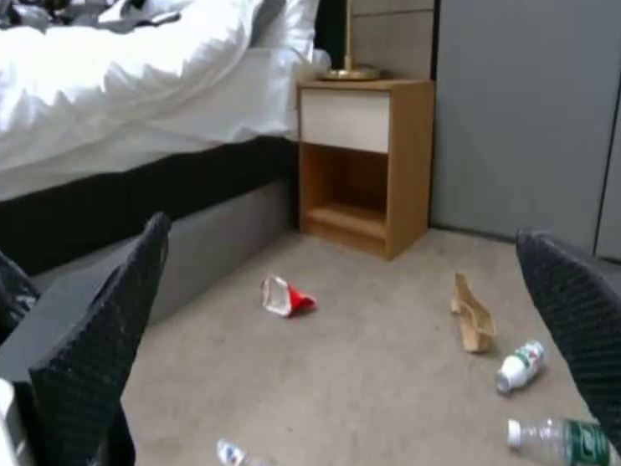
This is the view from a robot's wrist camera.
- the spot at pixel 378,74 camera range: 1.4 metres
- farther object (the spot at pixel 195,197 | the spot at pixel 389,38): the spot at pixel 389,38
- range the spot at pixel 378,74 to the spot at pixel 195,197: 0.7 metres
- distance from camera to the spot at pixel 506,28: 1.2 metres
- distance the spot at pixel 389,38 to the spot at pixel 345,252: 0.6 metres
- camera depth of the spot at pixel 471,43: 1.3 metres
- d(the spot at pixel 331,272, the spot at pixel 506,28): 0.8 metres
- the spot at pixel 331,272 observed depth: 1.2 metres
